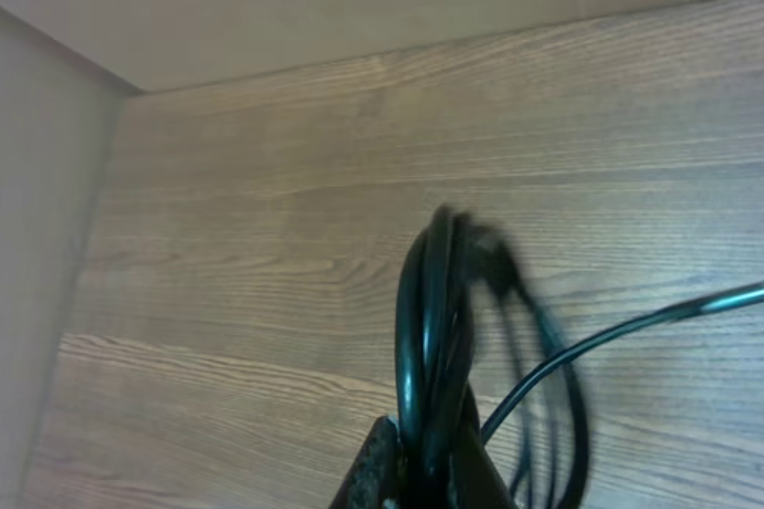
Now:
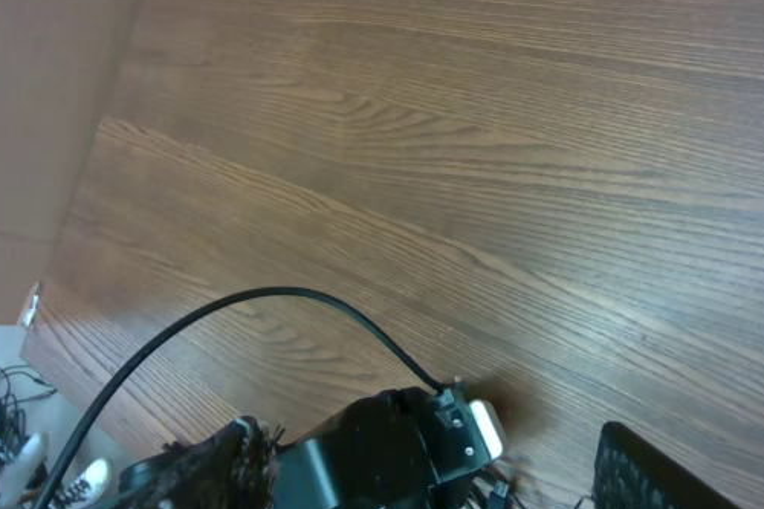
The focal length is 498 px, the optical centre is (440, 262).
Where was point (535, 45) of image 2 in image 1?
[528, 172]
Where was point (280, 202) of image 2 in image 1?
[284, 392]
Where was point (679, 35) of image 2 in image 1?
[675, 135]
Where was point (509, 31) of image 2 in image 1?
[496, 164]
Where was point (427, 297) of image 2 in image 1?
hidden
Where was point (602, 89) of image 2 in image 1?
[614, 202]
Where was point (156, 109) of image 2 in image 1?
[124, 314]
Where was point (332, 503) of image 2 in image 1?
out of view
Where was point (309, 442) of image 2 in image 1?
moved
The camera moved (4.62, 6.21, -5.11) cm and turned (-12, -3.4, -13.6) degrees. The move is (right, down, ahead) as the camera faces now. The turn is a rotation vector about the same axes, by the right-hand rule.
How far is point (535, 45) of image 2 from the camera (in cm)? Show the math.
In image 1: (528, 172)
Lens distortion: small
Without the rotation = (528, 172) rotated by (12, 3.4, 13.6) degrees = (598, 87)
Shift in x = 598 − 535 = 63 px
Pixels from centre = 598 − 440 = 158 px
Depth = (focal length × move right − pixels from centre × move ahead) ÷ shift = (498 × 4.62 − 158 × (-5.11)) ÷ 63 = (2300.76 − (-807.38)) ÷ 63 = 3108.14 ÷ 63 = 49.3 cm
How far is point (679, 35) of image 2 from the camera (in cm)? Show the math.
In image 1: (675, 135)
Lens distortion: small
Without the rotation = (675, 135) rotated by (12, 3.4, 13.6) degrees = (769, 82)
Shift in x = 769 − 679 = 90 px
Pixels from centre = 769 − 440 = 329 px
Depth = (focal length × move right − pixels from centre × move ahead) ÷ shift = (498 × 4.62 − 329 × (-5.11)) ÷ 90 = (2300.76 − (-1681.19)) ÷ 90 = 3981.95 ÷ 90 = 44.2 cm
